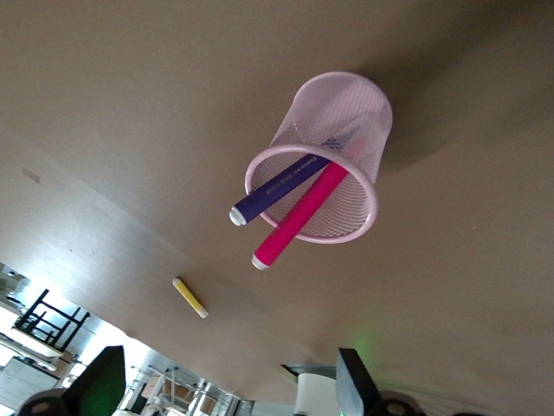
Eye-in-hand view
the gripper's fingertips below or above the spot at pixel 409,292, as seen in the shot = below
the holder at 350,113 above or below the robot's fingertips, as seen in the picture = above
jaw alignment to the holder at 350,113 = 7.5 cm right, 12.6 cm up
